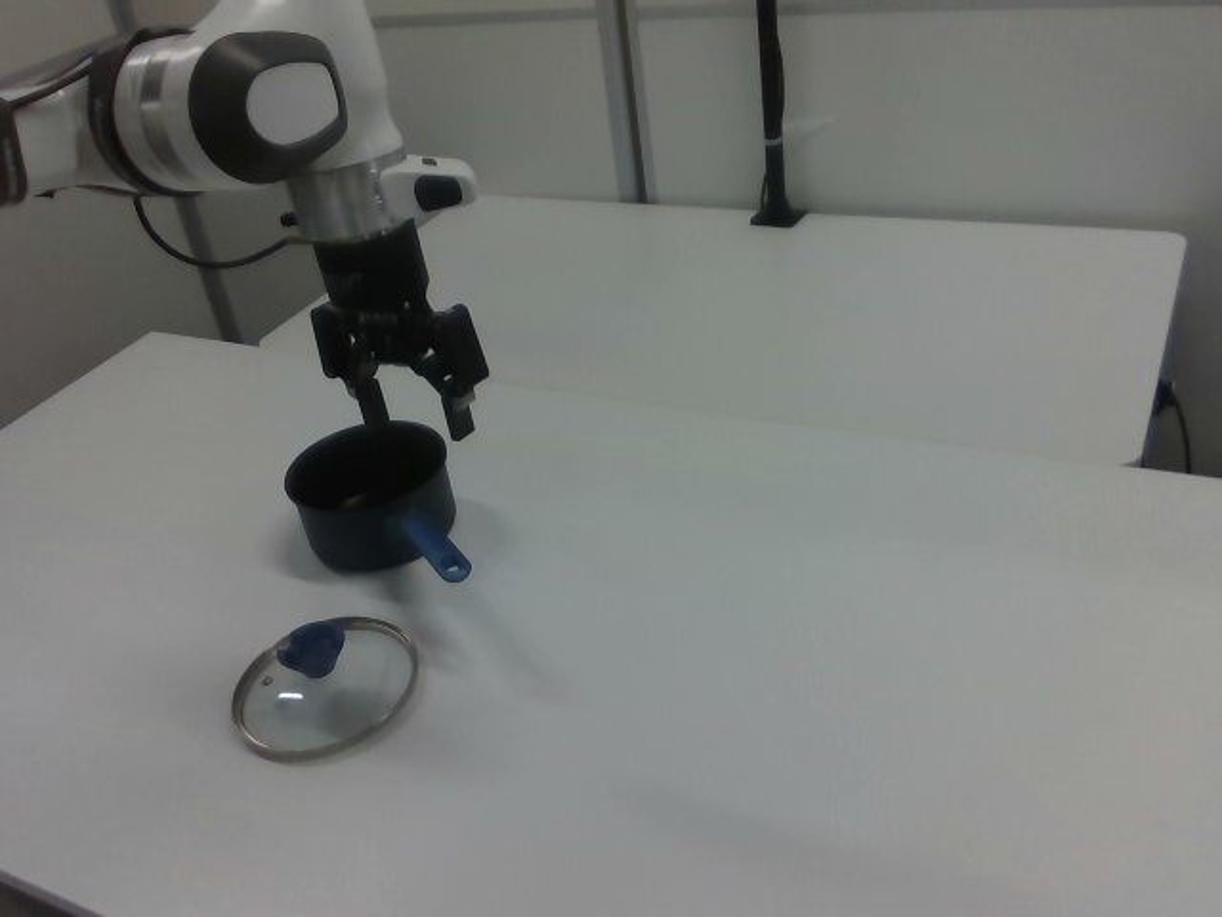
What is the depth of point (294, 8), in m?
0.73
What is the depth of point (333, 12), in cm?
74.9
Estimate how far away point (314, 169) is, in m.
0.80
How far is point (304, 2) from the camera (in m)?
0.73
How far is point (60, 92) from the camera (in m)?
0.73
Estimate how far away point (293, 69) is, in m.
0.71
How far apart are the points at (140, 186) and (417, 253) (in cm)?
19.0
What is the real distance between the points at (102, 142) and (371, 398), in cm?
27.9
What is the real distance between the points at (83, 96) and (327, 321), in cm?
23.7
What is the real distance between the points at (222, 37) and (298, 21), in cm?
5.7
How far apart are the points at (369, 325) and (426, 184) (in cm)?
12.4
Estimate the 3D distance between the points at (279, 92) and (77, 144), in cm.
14.2
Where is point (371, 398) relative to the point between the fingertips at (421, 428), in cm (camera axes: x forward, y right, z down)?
1.2, -4.2, -2.5
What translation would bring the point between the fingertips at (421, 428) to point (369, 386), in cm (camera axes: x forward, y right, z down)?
0.9, -4.3, -3.4
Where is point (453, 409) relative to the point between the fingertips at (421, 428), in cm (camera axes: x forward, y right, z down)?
-4.4, 3.2, -1.3
